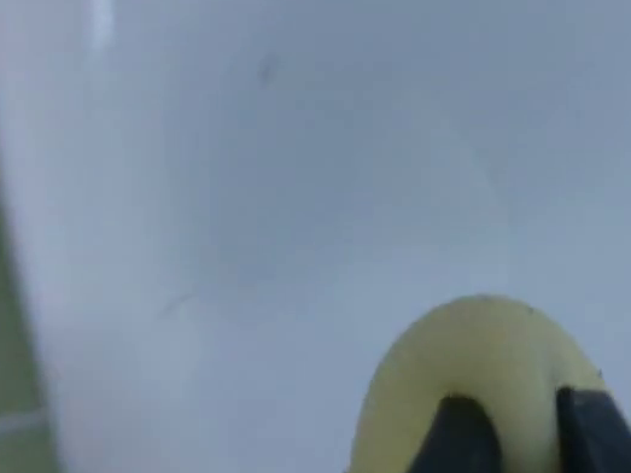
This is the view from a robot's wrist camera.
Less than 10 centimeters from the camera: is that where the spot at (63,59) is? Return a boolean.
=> False
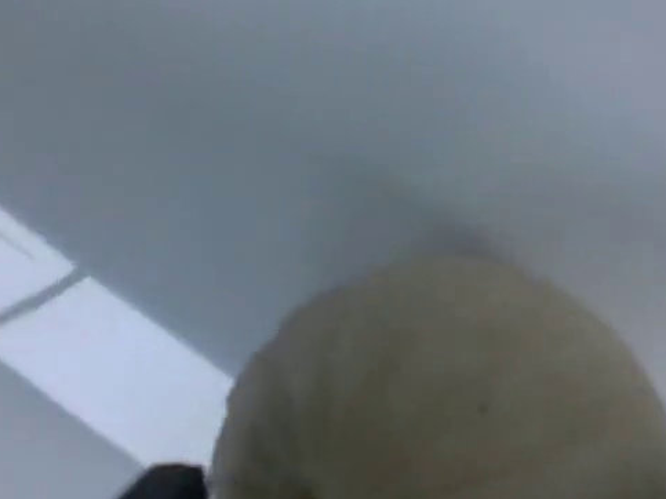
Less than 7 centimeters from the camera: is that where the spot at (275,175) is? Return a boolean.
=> False
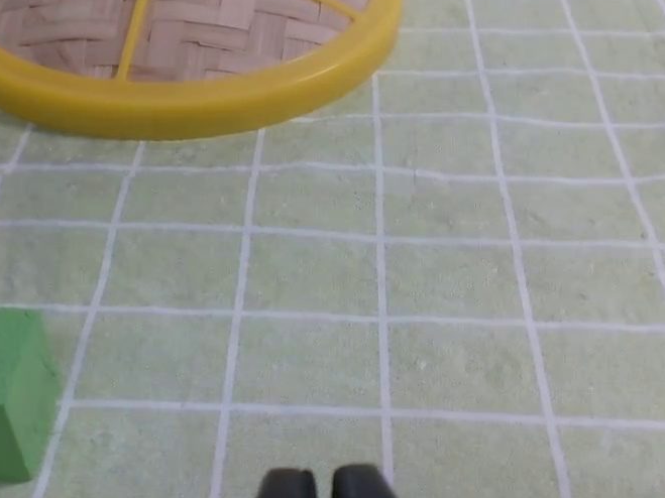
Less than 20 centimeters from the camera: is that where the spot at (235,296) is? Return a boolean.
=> False
